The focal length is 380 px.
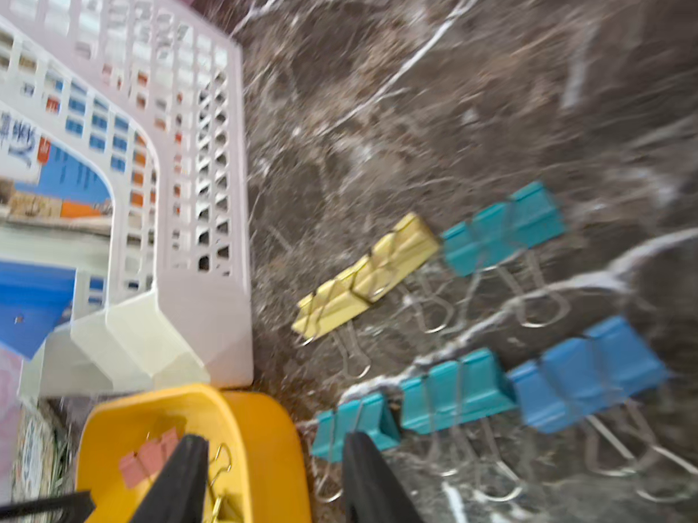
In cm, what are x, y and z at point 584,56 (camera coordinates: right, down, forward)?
(11.2, -9.5, 21.3)

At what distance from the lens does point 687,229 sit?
186mm

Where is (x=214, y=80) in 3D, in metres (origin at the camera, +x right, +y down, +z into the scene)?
(-0.129, -0.161, 0.339)

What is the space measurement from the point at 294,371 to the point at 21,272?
27.0 cm

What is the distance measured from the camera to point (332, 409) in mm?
263

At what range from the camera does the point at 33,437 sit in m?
0.561

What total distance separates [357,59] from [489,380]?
224 mm

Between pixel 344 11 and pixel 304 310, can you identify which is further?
pixel 344 11

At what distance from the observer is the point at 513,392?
204 millimetres

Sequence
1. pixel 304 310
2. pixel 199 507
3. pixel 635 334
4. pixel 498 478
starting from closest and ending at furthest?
pixel 199 507 < pixel 635 334 < pixel 498 478 < pixel 304 310

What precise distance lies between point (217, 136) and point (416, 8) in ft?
0.623

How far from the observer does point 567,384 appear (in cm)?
18.5

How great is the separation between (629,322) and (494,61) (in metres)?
0.141

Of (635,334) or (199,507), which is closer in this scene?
(199,507)

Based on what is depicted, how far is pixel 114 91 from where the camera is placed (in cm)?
25.0

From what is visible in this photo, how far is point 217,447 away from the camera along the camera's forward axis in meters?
0.313

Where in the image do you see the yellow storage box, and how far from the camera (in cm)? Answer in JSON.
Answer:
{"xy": [268, 445], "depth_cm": 23.4}

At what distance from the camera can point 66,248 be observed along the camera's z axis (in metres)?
0.309
